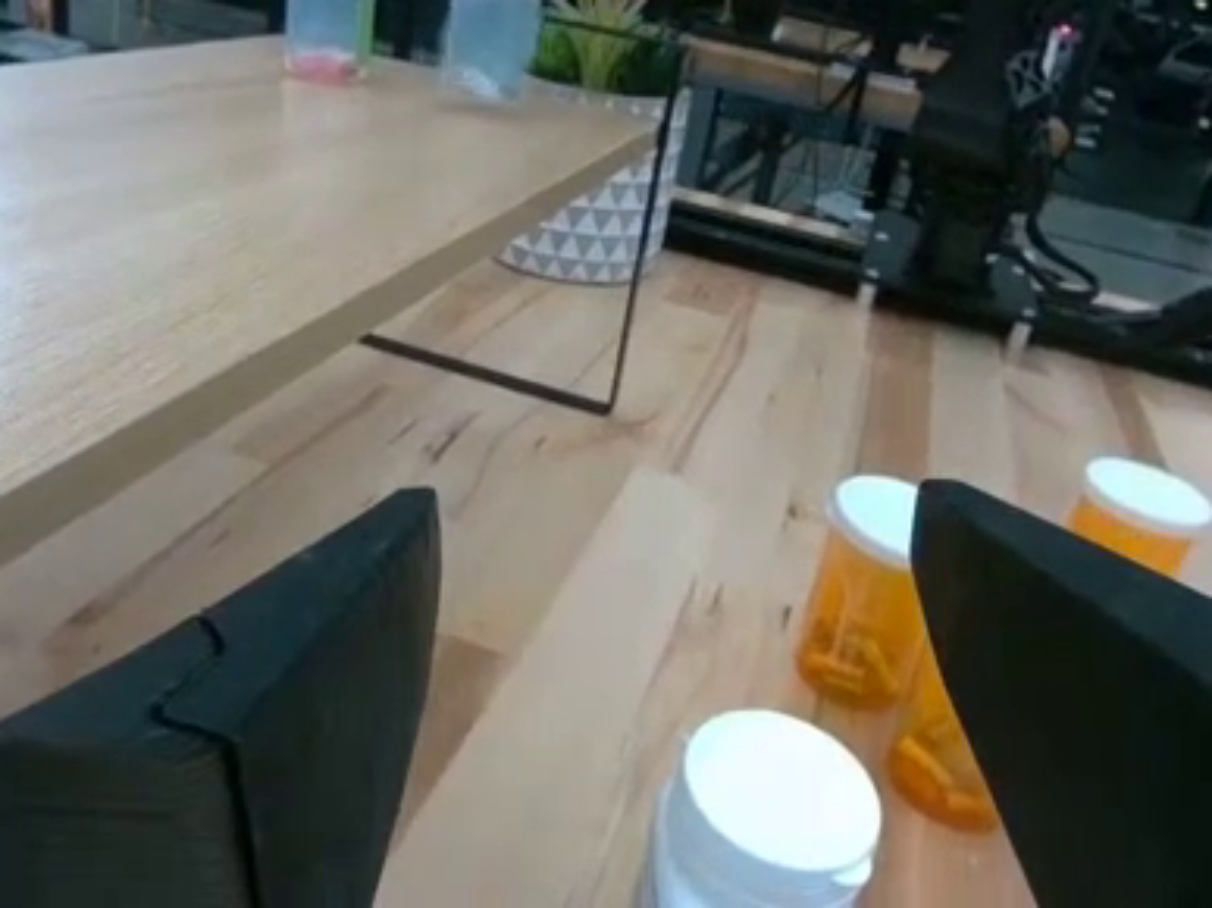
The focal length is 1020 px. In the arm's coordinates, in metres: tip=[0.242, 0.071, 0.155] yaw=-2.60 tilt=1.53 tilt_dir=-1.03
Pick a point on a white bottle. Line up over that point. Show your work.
White bottle: at (765, 834)
Going straight down, the gripper lands: below the picture
Error right in the picture ≈ 0.038 m
Error up in the picture ≈ 0.041 m
Picture right, in the arm's axes = (cos(yaw), sin(yaw)) = (cos(-2.60), sin(-2.60)) = (-0.857, -0.516)
Picture up, in the arm's axes = (-sin(yaw), cos(yaw)) = (0.516, -0.857)
Move = error right * picture right + error up * picture up = 0.038 * (-0.857, -0.516) + 0.041 * (0.516, -0.857) = (-0.011, -0.055) m
New position = tip + move = (0.242, 0.071) + (-0.011, -0.055) = (0.231, 0.016) m
Distance to move = sqrt((-0.011)^2 + (-0.055)^2) = 0.056 m
Lined up to begin with (within 0.02 m)? 0.056 >= 0.02, so no
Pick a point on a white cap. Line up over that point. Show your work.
White cap: at (1132, 490)
Going straight down, the gripper lands: below the picture
Error right in the picture ≈ 0.212 m
Error up in the picture ≈ 0.236 m
Picture right, in the arm's axes = (cos(yaw), sin(yaw)) = (cos(-2.60), sin(-2.60)) = (-0.857, -0.516)
Picture up, in the arm's axes = (-sin(yaw), cos(yaw)) = (0.516, -0.857)
Move = error right * picture right + error up * picture up = 0.212 * (-0.857, -0.516) + 0.236 * (0.516, -0.857) = (-0.060, -0.312) m
New position = tip + move = (0.242, 0.071) + (-0.060, -0.312) = (0.182, -0.241) m
Distance to move = sqrt((-0.060)^2 + (-0.312)^2) = 0.318 m
Lined up to begin with (within 0.02 m)? 0.318 >= 0.02, so no
